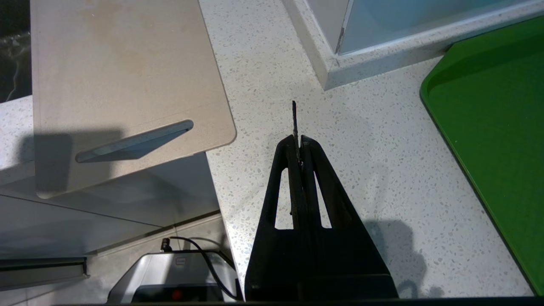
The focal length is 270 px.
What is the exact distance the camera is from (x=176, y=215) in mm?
861

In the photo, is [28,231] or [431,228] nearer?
[431,228]

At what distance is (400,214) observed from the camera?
0.37 meters

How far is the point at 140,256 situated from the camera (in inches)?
41.82

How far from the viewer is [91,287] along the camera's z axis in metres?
1.02

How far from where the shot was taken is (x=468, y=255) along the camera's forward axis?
1.164ft

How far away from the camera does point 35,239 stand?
66.5 centimetres

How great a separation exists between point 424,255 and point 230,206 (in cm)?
26.4

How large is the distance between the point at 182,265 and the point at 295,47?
0.86 meters

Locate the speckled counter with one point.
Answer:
(382, 170)

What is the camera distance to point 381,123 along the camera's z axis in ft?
1.39

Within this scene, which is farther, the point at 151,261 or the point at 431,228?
the point at 151,261

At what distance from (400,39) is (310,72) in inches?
5.62

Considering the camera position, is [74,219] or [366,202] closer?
[366,202]

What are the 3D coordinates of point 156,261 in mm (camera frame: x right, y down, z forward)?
(-427, 390, 997)

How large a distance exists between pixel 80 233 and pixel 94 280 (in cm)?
43.0

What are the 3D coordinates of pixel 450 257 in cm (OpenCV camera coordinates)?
(22.6, 13.4, 35.4)

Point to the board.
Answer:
[123,72]

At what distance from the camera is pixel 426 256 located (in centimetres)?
35.3
